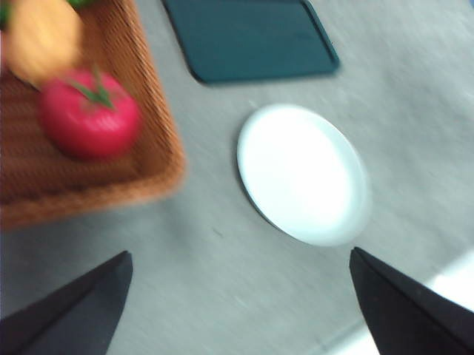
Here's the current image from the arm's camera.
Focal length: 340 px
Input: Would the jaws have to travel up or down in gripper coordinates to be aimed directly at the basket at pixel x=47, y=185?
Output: In the end effector's frame, the vertical direction toward the basket at pixel x=47, y=185 is down.
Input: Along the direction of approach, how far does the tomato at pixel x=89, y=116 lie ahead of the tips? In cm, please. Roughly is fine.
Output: Roughly 18 cm.
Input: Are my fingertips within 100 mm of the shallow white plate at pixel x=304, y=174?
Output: no
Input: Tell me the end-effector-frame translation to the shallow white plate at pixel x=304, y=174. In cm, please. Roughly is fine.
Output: In the end effector's own frame, reaching the shallow white plate at pixel x=304, y=174 takes a move of 8 cm to the right, 8 cm down and 31 cm forward.
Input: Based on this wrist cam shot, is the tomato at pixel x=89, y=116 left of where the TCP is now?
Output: yes
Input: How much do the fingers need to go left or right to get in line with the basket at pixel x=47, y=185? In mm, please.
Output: 182 mm to the left to line up with the basket at pixel x=47, y=185.
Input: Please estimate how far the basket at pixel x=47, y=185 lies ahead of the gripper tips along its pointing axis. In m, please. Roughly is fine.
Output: About 0.19 m, forward only.
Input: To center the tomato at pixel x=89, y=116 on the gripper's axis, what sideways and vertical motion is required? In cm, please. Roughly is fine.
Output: To line the gripper up with the tomato at pixel x=89, y=116 in its own frame, it should move 13 cm to the left and 2 cm up.
